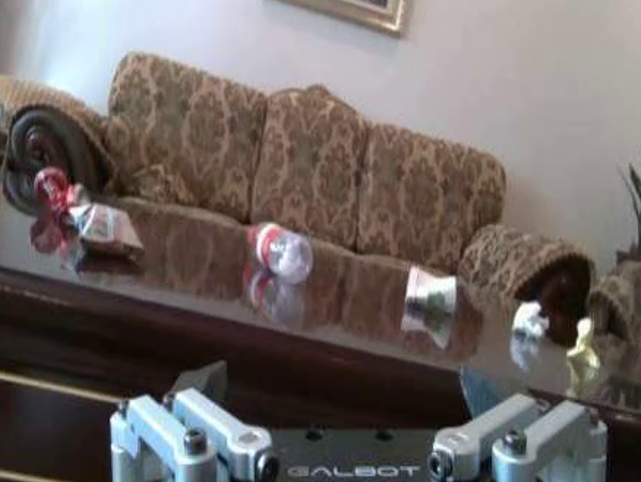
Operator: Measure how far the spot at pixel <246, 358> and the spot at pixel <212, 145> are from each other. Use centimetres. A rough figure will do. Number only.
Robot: 182
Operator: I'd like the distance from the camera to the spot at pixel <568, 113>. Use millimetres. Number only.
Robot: 2797
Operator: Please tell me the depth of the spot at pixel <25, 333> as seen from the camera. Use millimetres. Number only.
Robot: 548
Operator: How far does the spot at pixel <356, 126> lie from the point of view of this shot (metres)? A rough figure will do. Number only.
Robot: 2.44
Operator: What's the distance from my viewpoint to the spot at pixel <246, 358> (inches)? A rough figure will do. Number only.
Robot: 23
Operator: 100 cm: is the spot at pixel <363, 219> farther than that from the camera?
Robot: yep
